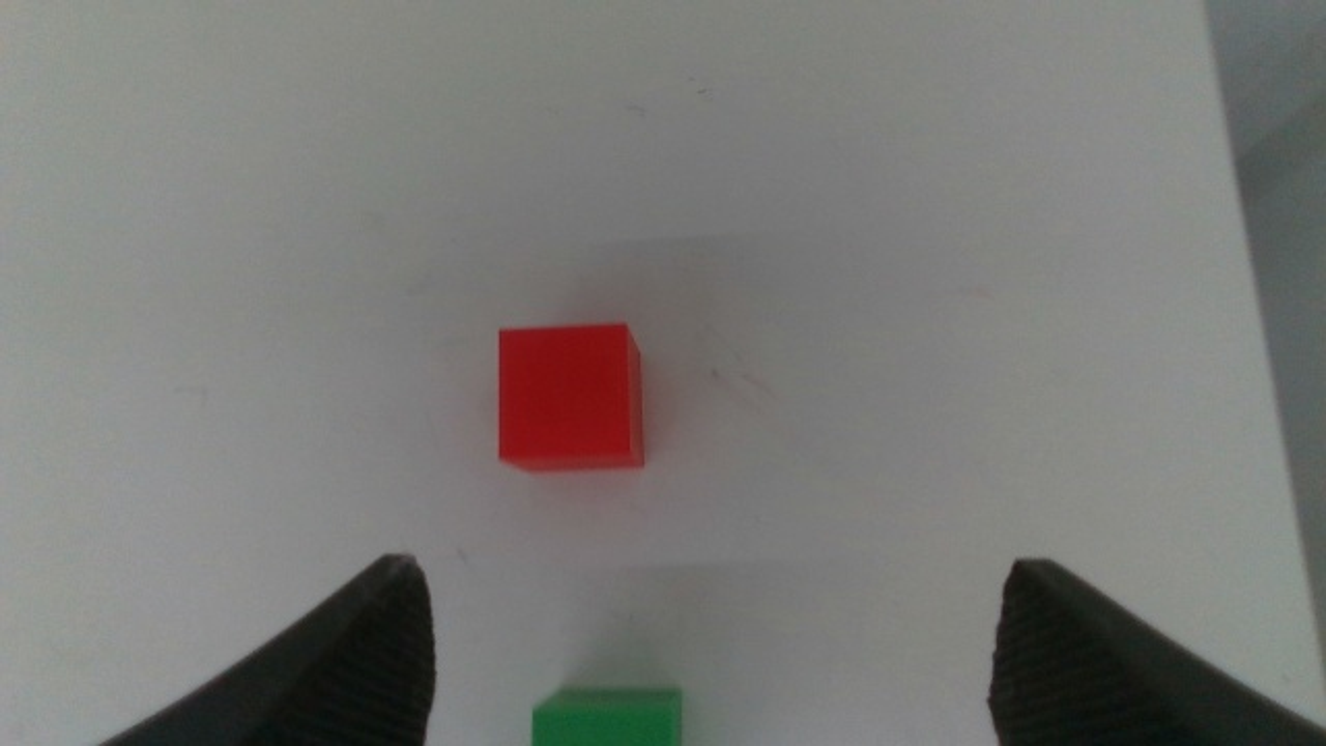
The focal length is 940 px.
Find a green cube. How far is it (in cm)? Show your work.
Pixel: (583, 715)
Edge pixels: (533, 716), (680, 716)
Size in the image = 680 - 533 = 147 px
Physical size ≈ 5.2 cm
Distance = focal length * physical size / size in the image = 940 * 5.2 / 147 = 33.3 cm
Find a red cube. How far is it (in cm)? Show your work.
Pixel: (568, 365)
Edge pixels: (500, 400), (638, 395)
Size in the image = sqrt((638 - 500)^2 + (400 - 395)^2) = 138 px
Physical size ≈ 5.1 cm
Distance = focal length * physical size / size in the image = 940 * 5.1 / 138 = 34.7 cm
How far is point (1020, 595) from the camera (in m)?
0.110
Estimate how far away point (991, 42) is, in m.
0.425
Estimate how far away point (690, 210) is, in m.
0.418
